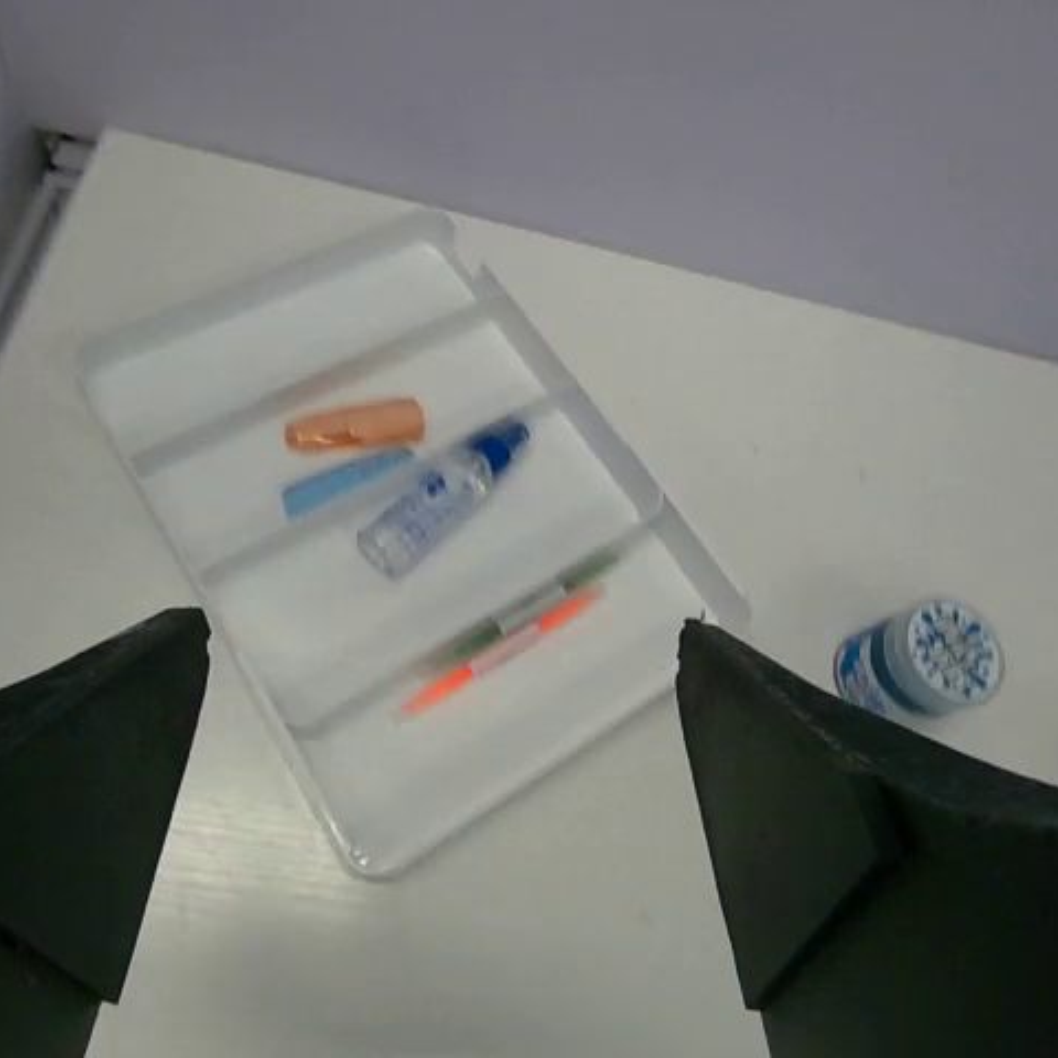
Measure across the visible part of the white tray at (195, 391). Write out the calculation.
Actual span ≈ 35.4 cm
Edges: (251, 283), (563, 759)
Apparent span = sqrt((563 - 251)^2 + (759 - 283)^2) = 569 px
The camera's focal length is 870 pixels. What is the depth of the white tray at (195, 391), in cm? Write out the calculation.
Depth = focal length * actual span / apparent span = 870 * 35.4 / 569 = 54.1 cm
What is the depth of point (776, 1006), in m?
0.10
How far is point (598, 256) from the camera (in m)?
0.63
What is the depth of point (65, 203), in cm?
58.7
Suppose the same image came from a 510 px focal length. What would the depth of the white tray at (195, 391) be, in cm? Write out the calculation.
Depth = focal length * actual span / apparent span = 510 * 35.4 / 569 = 31.7 cm
